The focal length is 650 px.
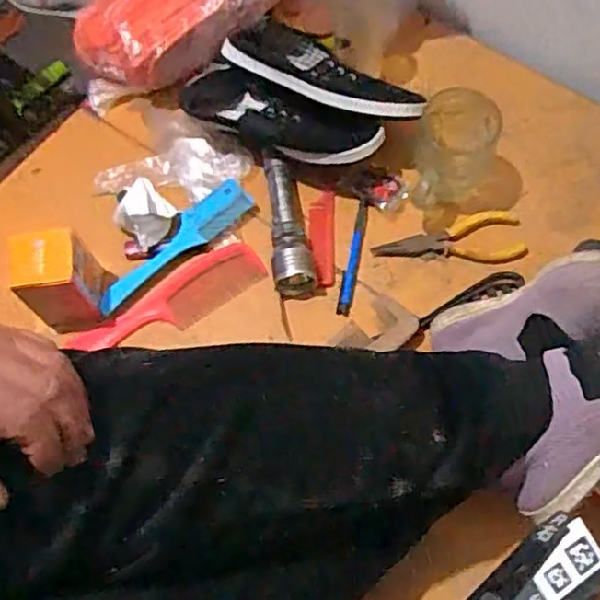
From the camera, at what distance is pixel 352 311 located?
0.65 meters

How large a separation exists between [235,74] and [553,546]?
2.034ft

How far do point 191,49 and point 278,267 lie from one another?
0.27 meters

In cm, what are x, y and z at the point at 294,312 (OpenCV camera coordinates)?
(-0.3, 1.5, 65.7)

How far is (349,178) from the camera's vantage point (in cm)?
69.8

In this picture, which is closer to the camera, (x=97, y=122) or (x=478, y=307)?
(x=478, y=307)

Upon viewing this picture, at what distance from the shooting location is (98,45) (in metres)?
0.76

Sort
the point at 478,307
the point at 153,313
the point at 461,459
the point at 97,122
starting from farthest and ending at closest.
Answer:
1. the point at 97,122
2. the point at 153,313
3. the point at 478,307
4. the point at 461,459

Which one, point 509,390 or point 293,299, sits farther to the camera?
point 293,299

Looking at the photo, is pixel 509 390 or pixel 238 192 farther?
pixel 238 192

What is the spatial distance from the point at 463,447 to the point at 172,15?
547 millimetres

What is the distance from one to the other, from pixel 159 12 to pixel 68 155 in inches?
7.02

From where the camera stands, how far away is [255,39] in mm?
736

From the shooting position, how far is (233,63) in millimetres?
742

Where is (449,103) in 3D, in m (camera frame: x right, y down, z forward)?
(0.152, -0.193, 0.655)

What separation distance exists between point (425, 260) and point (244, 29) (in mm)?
317

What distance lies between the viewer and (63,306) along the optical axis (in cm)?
64.4

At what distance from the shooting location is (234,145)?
72.4cm

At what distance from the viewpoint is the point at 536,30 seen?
76.5 cm

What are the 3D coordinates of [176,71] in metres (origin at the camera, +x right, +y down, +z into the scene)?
(-0.128, -0.241, 0.742)

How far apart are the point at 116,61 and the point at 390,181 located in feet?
1.05

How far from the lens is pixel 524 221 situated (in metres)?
0.69

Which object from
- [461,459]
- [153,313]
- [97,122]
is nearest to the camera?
[461,459]
